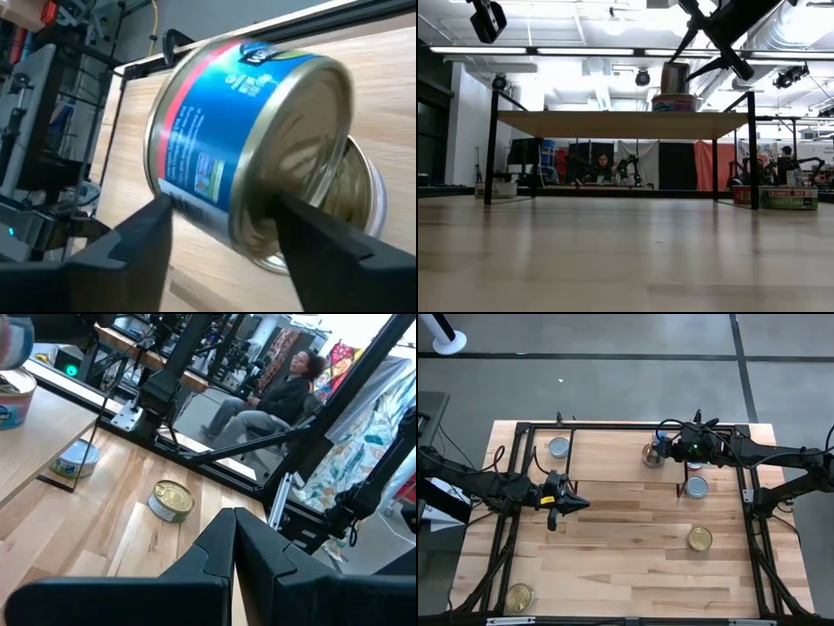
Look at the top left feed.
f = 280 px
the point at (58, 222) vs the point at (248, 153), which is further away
the point at (58, 222)

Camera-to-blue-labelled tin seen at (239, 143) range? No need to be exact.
86 mm

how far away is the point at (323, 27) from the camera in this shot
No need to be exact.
375 mm

